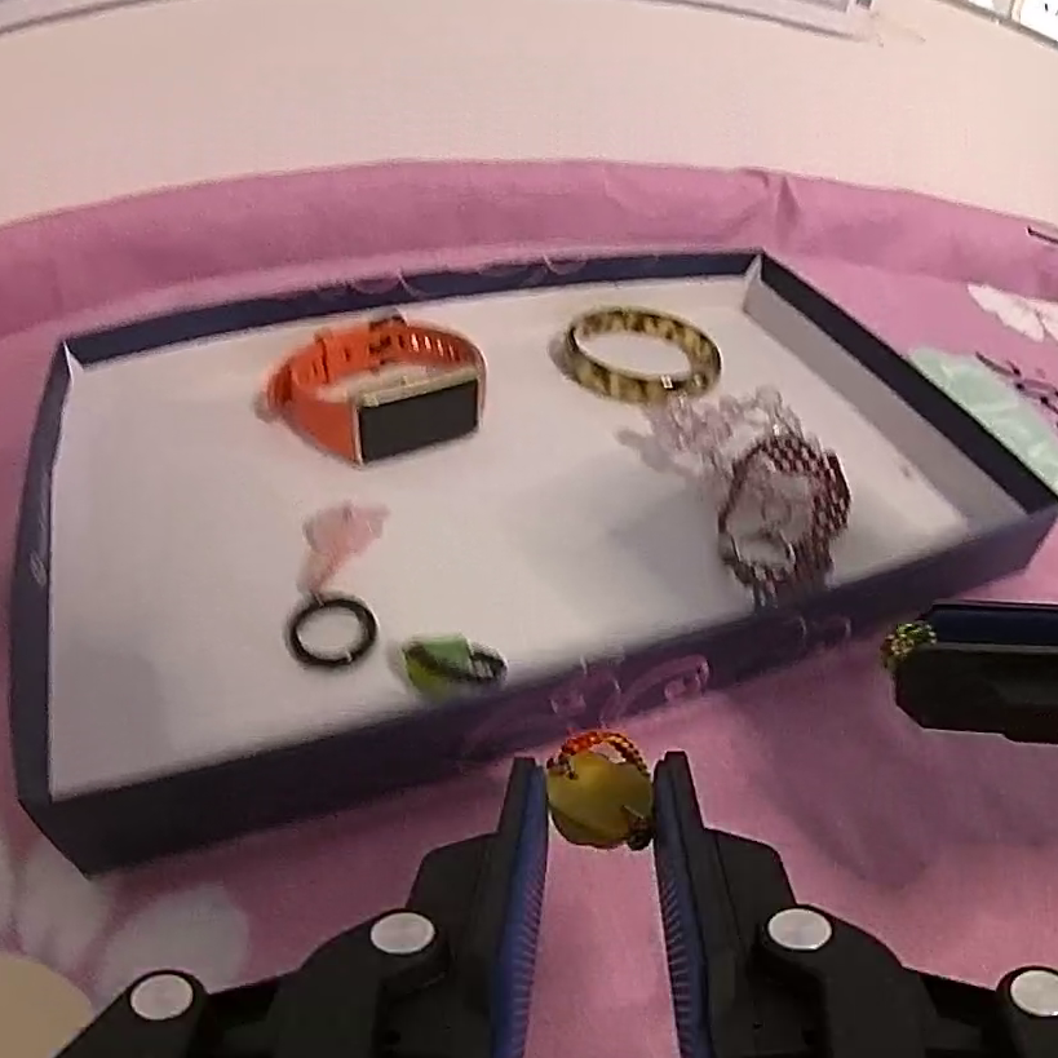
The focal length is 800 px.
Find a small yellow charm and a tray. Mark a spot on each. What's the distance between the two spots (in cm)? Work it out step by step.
Small yellow charm: pixel (594, 809), depth ≈ 11.9 cm
Tray: pixel (275, 779), depth ≈ 13.9 cm
Gap across the image ≈ 6.1 cm
Depth gap = 13.9 - 11.9 = 2.0 cm
Straight-line distance = sqrt(gap across the image^2 + depth gap^2) = sqrt(6.1^2 + 2.0^2) = 6.4 cm
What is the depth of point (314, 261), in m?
0.326
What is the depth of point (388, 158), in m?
0.332
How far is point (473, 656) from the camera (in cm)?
18.2
